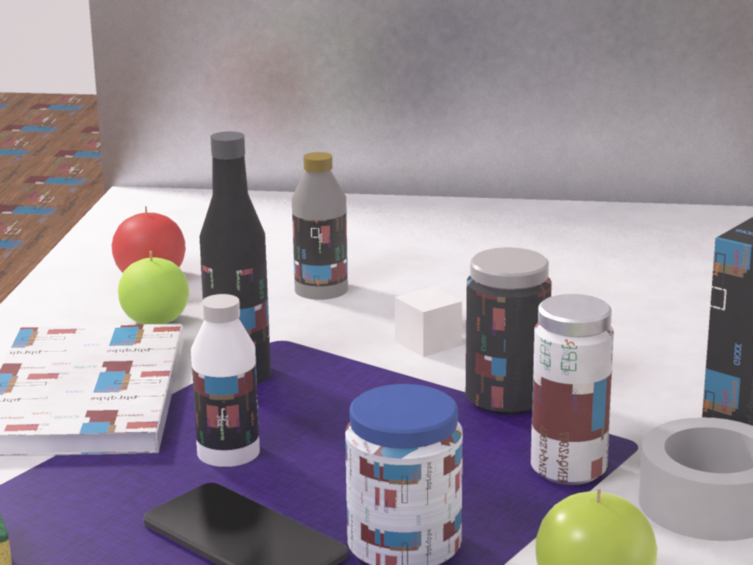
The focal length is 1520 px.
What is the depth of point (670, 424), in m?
1.218
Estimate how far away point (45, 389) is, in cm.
135.5
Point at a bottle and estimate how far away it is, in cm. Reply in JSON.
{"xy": [319, 231], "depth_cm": 157.0}
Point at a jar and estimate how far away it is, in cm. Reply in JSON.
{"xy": [572, 388], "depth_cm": 118.7}
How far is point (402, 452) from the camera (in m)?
1.068
